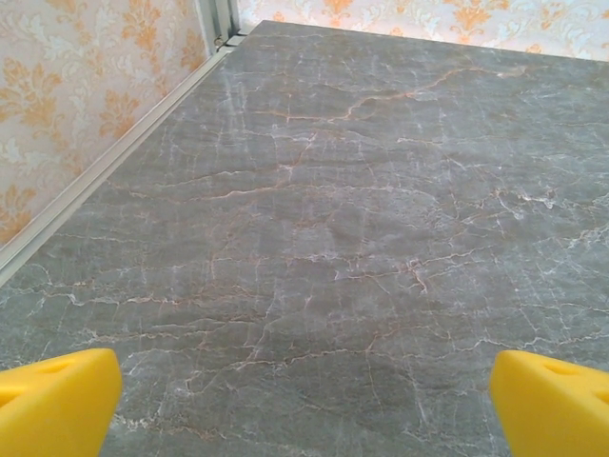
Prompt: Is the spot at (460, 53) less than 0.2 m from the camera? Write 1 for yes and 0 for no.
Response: 0

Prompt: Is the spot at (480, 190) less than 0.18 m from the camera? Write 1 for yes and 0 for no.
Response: 0

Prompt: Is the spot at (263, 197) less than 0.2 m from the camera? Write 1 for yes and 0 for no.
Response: 0

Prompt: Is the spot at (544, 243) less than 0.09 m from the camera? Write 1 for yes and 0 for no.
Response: 0

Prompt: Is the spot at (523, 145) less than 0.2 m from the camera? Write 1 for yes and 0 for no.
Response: 0

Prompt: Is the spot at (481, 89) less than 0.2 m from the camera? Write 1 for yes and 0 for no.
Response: 0

